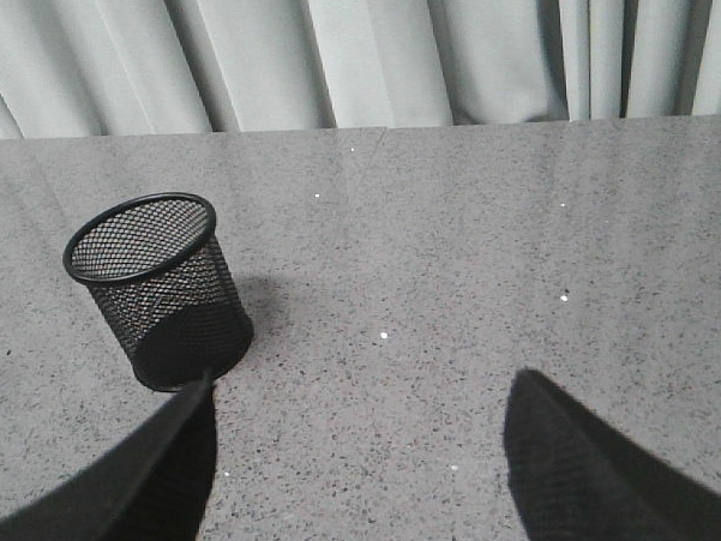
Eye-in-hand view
Looking through the camera, the bucket at pixel (161, 289) is about 13 in away.
Point (656, 467) has a depth from the camera of 3 in.
The image puts point (588, 317) at a depth of 15 in.
